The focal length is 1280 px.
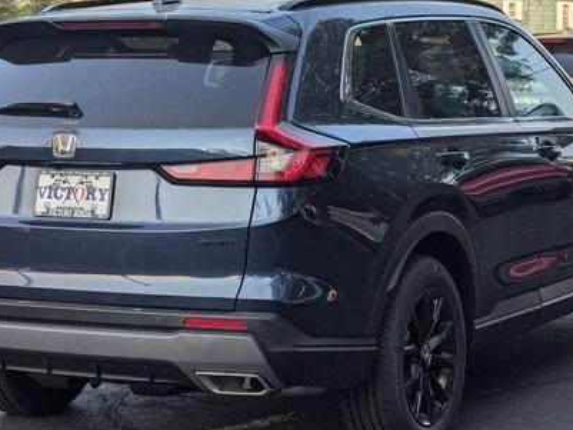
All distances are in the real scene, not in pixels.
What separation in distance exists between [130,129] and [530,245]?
219 centimetres

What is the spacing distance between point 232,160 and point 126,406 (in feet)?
6.47

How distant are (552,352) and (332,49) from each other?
286 cm

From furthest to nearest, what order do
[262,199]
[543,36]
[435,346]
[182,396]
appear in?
[543,36] → [182,396] → [435,346] → [262,199]

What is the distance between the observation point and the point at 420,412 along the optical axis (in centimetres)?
505

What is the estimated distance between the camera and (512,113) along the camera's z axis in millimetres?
5898

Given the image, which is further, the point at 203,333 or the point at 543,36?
the point at 543,36

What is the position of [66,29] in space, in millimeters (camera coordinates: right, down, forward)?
(-845, -713, 4883)

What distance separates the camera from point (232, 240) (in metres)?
4.33

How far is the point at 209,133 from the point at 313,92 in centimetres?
44

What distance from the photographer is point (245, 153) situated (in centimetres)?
435

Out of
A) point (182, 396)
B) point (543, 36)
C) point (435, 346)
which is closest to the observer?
point (435, 346)

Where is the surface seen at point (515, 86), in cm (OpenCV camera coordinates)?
(109, -61, 607)

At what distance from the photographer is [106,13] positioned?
4916 millimetres

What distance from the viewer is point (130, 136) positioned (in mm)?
4499

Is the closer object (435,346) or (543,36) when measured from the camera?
(435,346)

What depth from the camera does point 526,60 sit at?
630cm

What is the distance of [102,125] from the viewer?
459cm

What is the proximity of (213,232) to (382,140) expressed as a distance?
829mm

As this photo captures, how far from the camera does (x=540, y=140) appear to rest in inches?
236

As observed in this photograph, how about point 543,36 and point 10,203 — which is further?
point 543,36

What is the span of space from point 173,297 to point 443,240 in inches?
52.5

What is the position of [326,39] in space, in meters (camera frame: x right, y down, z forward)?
(0.15, -0.66, 4.81)
